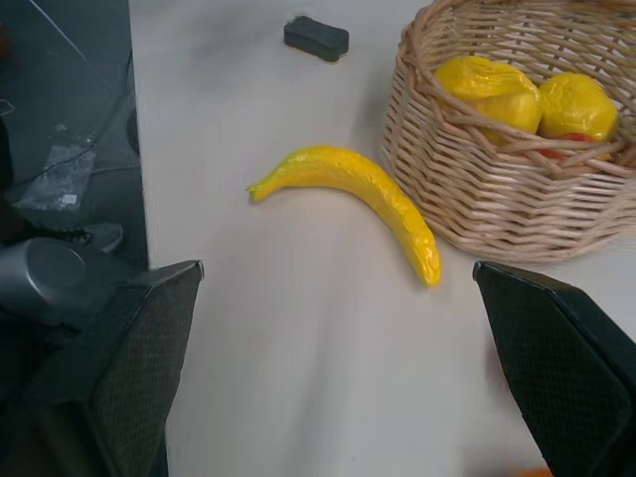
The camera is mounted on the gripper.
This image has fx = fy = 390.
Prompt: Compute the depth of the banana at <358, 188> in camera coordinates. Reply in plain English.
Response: About 29.2 centimeters from the camera.

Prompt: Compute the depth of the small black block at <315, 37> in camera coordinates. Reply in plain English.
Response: Around 43.0 centimeters.

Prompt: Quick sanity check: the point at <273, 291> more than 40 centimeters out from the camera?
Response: No.

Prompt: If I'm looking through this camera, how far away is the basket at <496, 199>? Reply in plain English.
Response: The basket at <496, 199> sits about 23.9 centimeters away.

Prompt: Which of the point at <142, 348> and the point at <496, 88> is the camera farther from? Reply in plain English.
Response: That would be the point at <496, 88>.

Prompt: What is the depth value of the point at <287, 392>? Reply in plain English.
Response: That's 23.1 centimeters.

